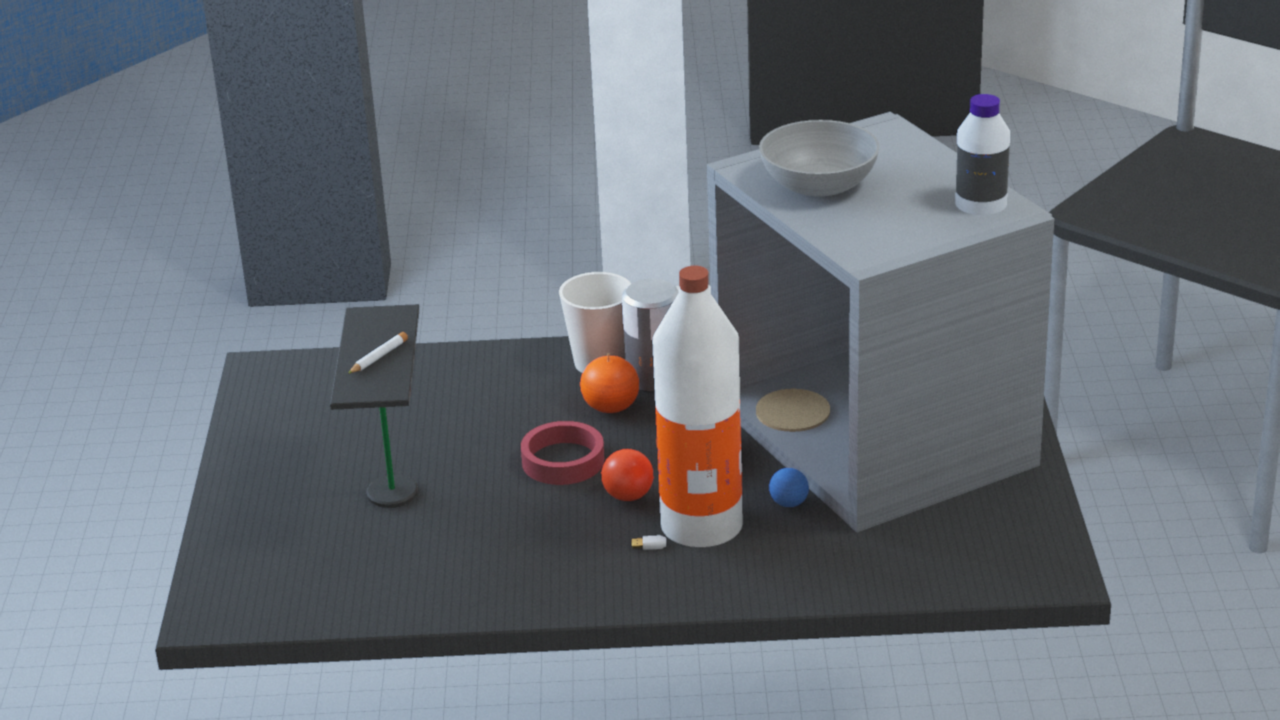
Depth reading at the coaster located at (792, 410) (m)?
About 2.67 m.
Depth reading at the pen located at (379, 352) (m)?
About 2.49 m.
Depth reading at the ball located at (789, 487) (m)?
About 2.52 m.
